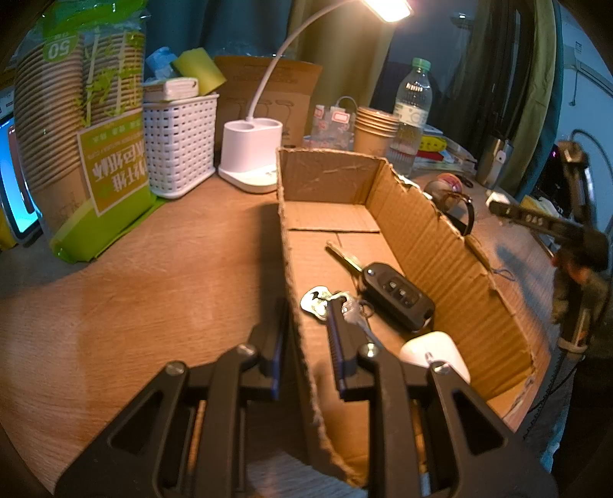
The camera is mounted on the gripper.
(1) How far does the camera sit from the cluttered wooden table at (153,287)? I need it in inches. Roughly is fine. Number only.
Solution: 6
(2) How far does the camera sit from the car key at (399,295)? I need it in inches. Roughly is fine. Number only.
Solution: 6
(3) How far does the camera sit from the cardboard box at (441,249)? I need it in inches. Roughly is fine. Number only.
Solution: 6
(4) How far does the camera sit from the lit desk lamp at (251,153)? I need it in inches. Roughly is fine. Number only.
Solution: 11
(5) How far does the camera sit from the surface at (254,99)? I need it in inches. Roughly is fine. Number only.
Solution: 10
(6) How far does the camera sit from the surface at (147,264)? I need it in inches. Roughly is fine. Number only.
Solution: 7
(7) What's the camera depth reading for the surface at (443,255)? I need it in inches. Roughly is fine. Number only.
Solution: 6
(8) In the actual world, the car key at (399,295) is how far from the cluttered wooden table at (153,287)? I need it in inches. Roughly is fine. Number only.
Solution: 7
